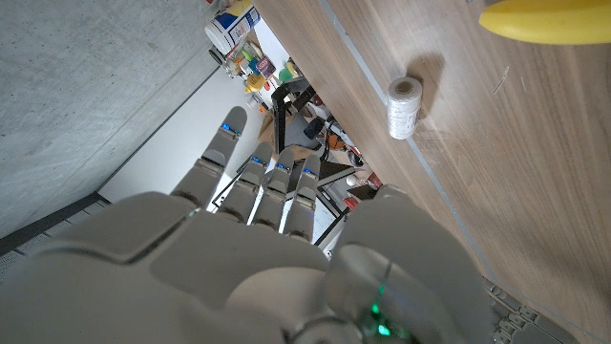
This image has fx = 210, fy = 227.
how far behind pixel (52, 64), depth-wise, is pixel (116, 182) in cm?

About 140.1 cm

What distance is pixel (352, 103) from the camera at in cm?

About 53.0 cm

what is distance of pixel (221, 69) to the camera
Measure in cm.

About 210.8 cm

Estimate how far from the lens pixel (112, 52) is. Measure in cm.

About 74.3 cm

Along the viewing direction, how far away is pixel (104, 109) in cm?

About 99.2 cm

